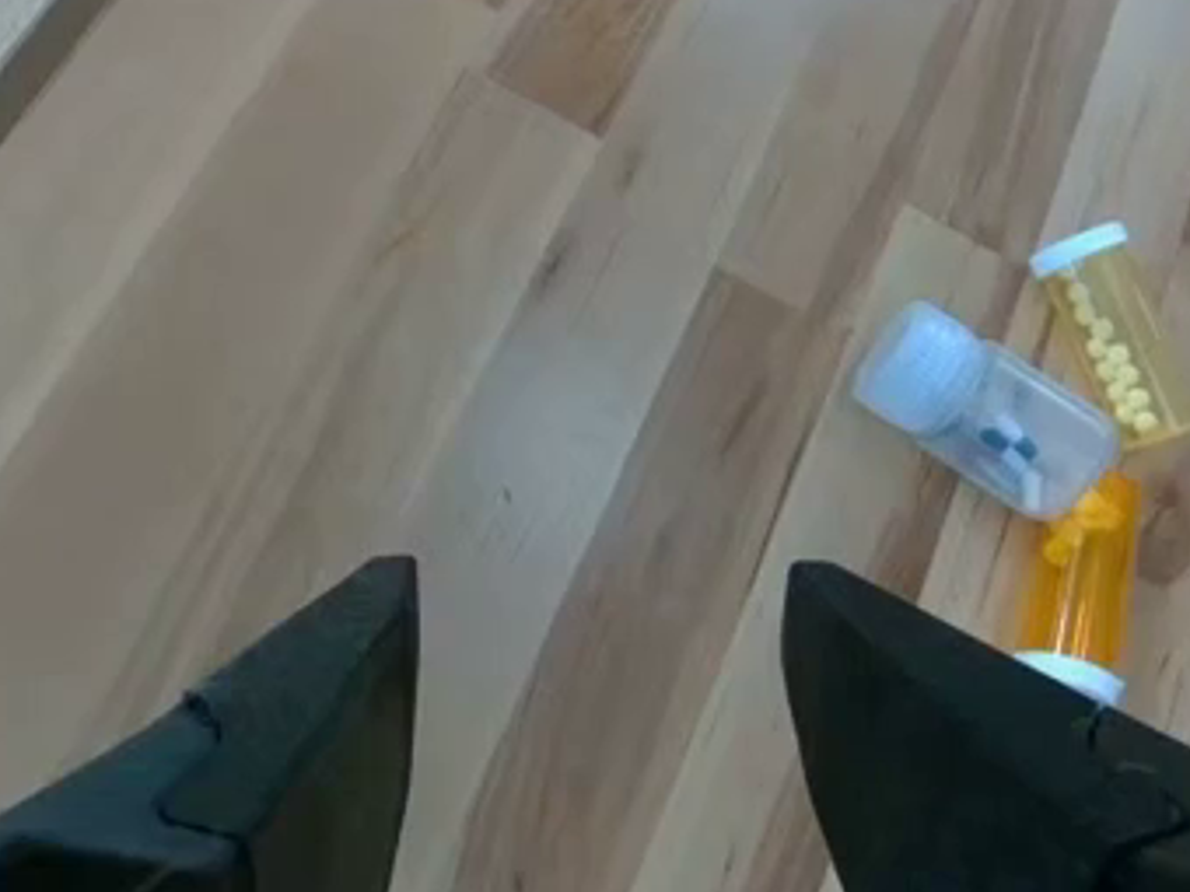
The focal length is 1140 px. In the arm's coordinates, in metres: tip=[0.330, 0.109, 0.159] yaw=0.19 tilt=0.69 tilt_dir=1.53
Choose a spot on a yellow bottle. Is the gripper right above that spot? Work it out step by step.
Yellow bottle: at (1065, 641)
Spot straight below the gripper: (425, 722)
Gap right in the picture ~ 0.164 m
Gap up in the picture ~ 0.020 m
Picture right, in the arm's axes = (cos(yaw), sin(yaw)) = (cos(0.19), sin(0.19)) = (0.982, 0.189)
Picture up, in the arm's axes = (-sin(yaw), cos(yaw)) = (-0.189, 0.982)
Move = gap right * picture right + gap up * picture up = 0.164 * (0.982, 0.189) + 0.020 * (-0.189, 0.982) = (0.157, 0.051) m
Target = tip + move = (0.330, 0.109) + (0.157, 0.051) = (0.487, 0.160) m
Distance to move = sqrt(0.157**2 + 0.051**2) = 0.165 m
Lined up (within 0.02 m)? 0.165 >= 0.02, so no
